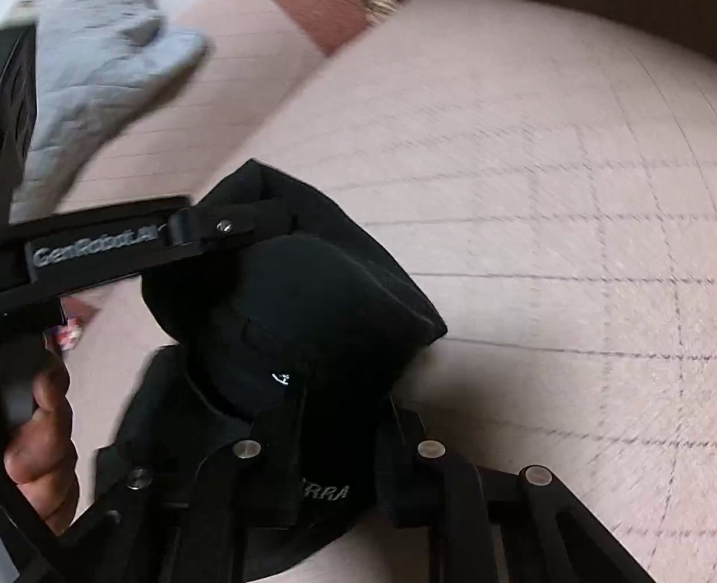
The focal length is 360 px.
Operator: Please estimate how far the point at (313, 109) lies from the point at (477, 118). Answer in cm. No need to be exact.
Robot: Straight line: 22 centimeters.
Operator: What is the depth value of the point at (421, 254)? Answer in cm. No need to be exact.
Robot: Its depth is about 19 centimeters.
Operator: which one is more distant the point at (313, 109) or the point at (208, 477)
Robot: The point at (313, 109) is further away.
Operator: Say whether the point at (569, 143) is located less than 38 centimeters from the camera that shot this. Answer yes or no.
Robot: Yes
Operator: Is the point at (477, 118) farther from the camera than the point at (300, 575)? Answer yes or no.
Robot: Yes
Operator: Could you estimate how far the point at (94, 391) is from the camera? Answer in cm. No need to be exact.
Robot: Looks like 40 centimeters.
